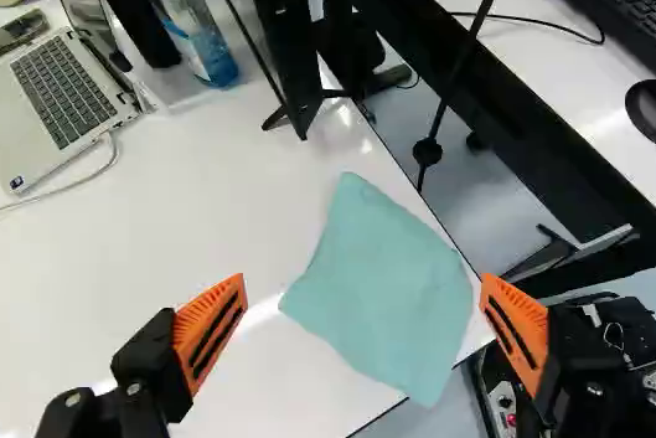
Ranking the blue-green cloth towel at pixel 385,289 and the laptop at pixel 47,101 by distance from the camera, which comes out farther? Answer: the laptop
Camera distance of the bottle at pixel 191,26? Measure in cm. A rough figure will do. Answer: 42 centimetres
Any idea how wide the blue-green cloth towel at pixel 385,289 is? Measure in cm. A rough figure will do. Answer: 20 centimetres
